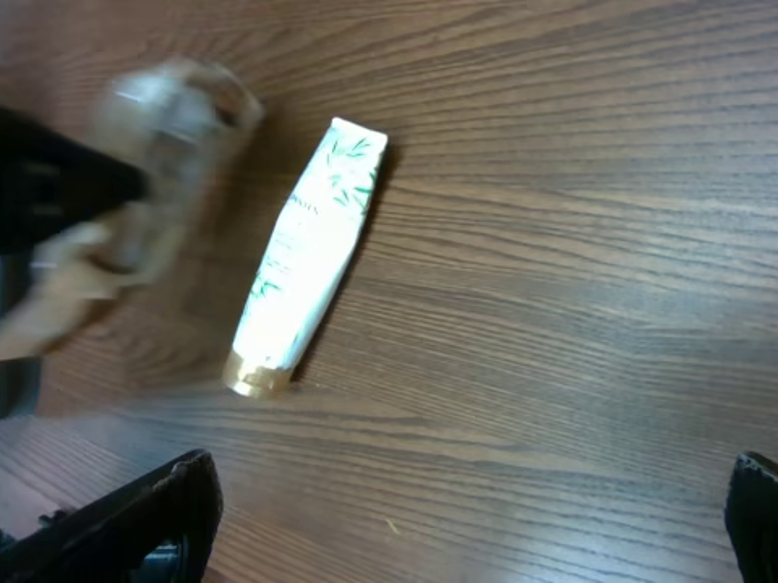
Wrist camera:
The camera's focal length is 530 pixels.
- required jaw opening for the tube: 59 mm.
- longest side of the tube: 211 mm.
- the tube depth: 372 mm.
